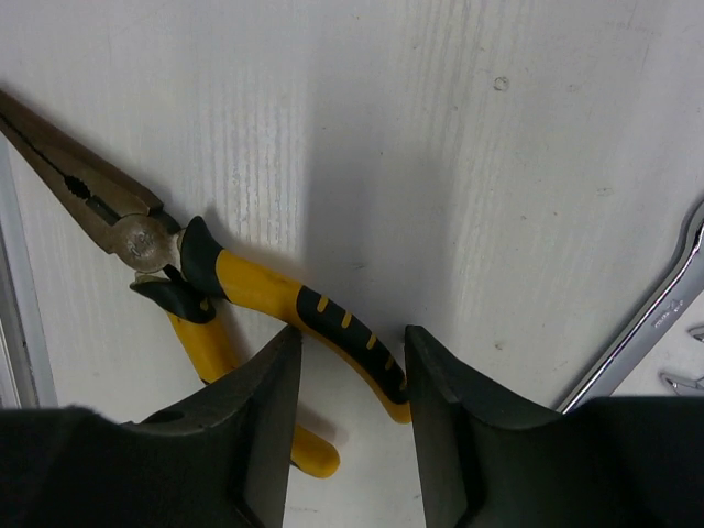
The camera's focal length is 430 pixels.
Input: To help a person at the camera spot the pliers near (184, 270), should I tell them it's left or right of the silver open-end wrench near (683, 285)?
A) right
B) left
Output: B
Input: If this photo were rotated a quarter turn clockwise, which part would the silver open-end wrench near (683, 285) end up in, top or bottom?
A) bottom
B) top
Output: A
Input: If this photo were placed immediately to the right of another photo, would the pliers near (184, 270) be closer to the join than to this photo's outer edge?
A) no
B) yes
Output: B
